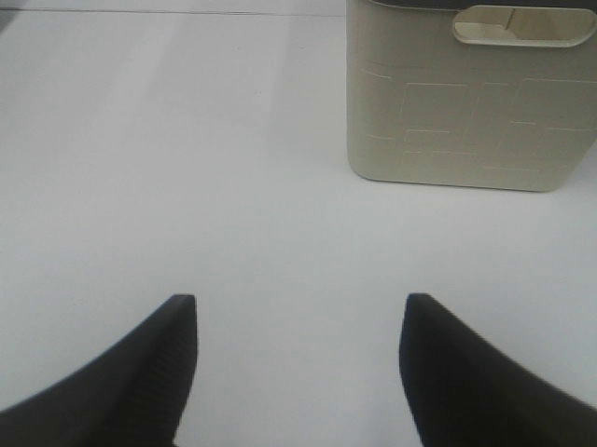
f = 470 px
- How far back is the point at (x=44, y=275) relative to the point at (x=393, y=388), as seen by the camera (mm)? A rough figure will do. Just the number.
= 55
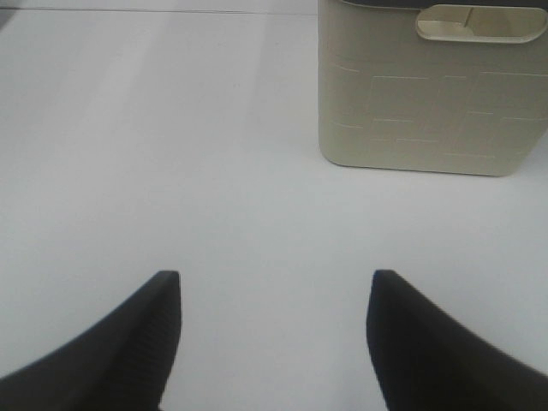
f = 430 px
- How far back is the point at (x=191, y=32) relative to the point at (x=92, y=122), as seen by the camera (mm)? A rough figure will do. Just the number.
= 128
